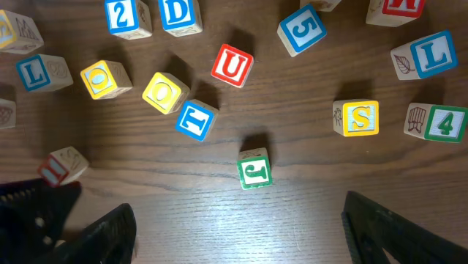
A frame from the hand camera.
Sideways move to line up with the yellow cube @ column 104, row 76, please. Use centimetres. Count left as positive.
+12.2
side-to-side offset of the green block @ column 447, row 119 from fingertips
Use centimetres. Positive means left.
-18.1
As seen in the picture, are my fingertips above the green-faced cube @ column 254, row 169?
no
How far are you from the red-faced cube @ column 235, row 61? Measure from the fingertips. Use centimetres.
15.0
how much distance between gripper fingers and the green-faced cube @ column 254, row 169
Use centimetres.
13.2
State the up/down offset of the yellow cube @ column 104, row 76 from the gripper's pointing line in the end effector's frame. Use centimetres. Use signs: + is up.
+2.5
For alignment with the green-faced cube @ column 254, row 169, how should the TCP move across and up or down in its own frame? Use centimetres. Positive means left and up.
[-2.0, -5.6]
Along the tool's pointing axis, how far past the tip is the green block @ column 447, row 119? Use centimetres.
11.4
